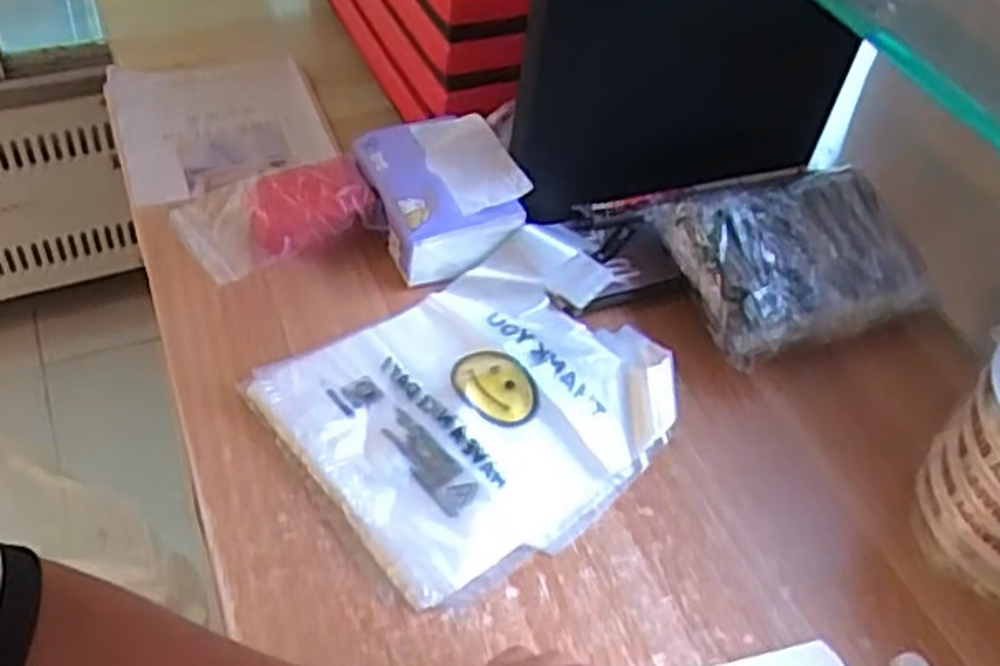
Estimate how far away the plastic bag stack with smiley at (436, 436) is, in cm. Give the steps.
Edge pixels: (330, 500), (648, 337)
True span ≈ 25.3 cm
Span in the image = √((648 - 330)² + (500 - 337)²) = 357 px
Focal length ≈ 950 px
Distance = focal length × true span / span in the image = 950 × 25.3 / 357 = 67.3 cm
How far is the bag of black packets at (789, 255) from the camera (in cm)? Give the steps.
Edge pixels: (691, 287), (901, 229)
True span ≈ 17.5 cm
Span in the image = √((901 - 691)² + (287 - 229)²) = 218 px
Distance = focal length × true span / span in the image = 950 × 17.5 / 218 = 76.3 cm
